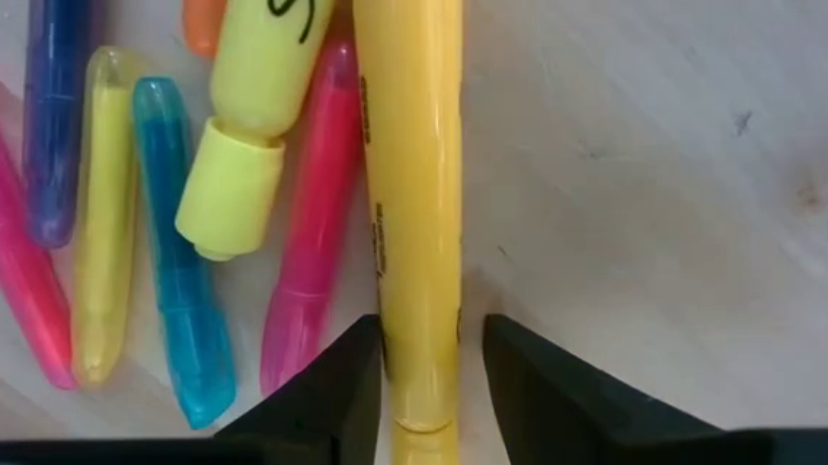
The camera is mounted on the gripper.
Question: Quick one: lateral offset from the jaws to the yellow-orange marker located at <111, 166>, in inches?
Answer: left: 2.8

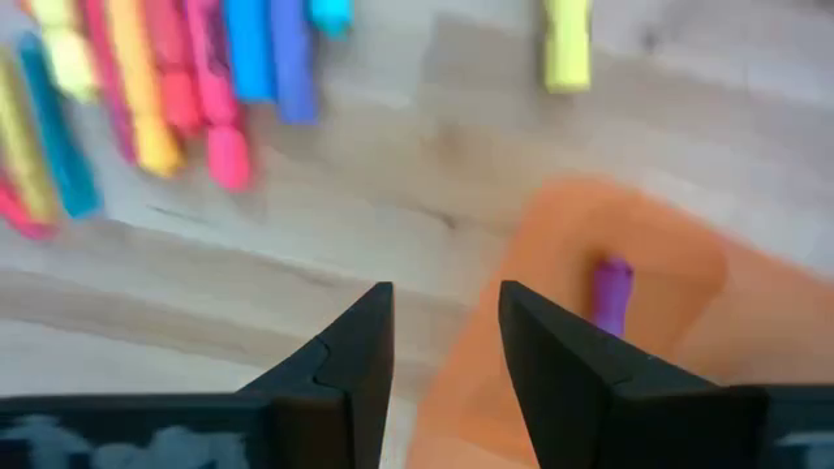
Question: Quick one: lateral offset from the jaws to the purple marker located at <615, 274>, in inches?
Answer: right: 3.5

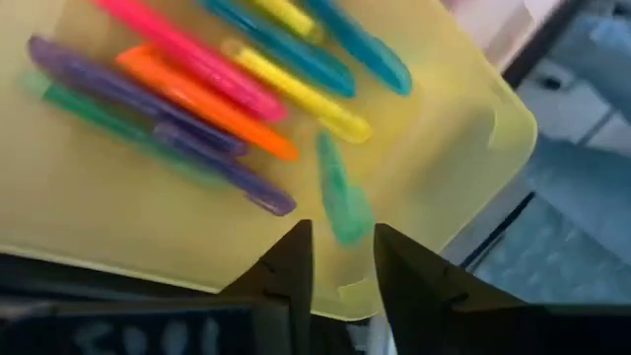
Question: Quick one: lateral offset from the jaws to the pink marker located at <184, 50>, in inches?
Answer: left: 2.5

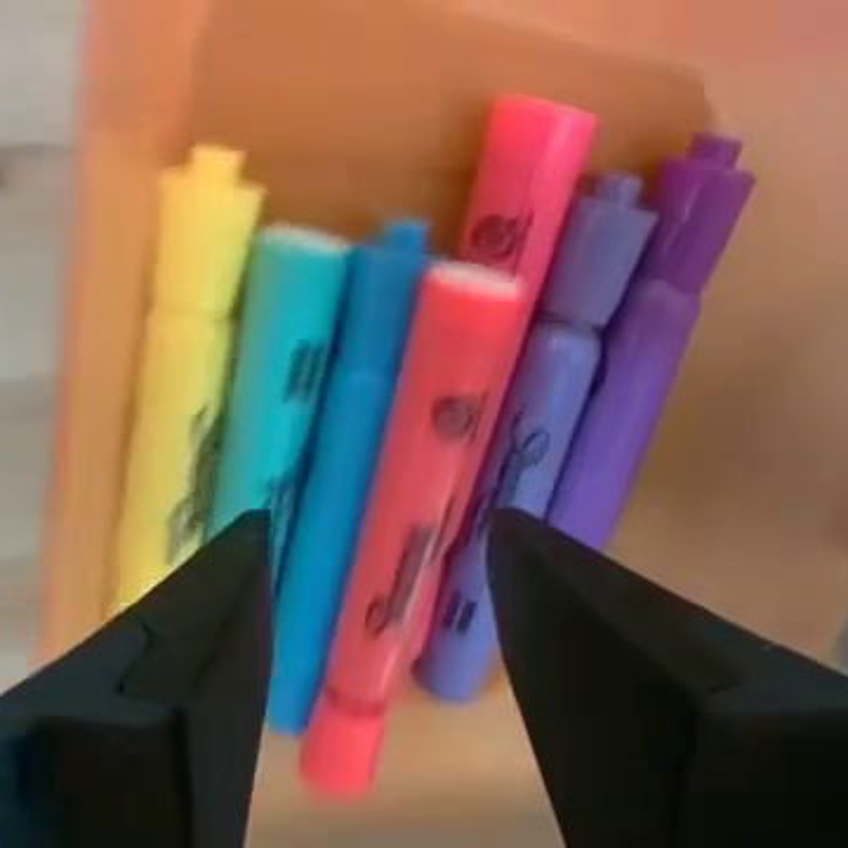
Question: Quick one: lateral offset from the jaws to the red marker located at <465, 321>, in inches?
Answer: right: 0.5

